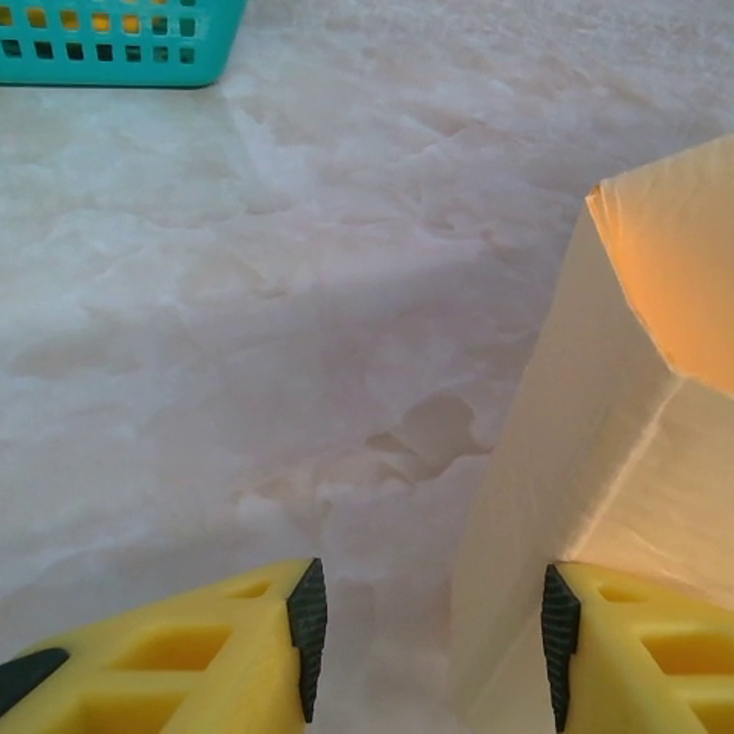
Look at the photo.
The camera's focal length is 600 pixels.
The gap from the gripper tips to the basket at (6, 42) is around 10.4 inches.
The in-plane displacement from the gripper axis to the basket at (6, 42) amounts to 6.4 inches to the left and 3.4 inches up.
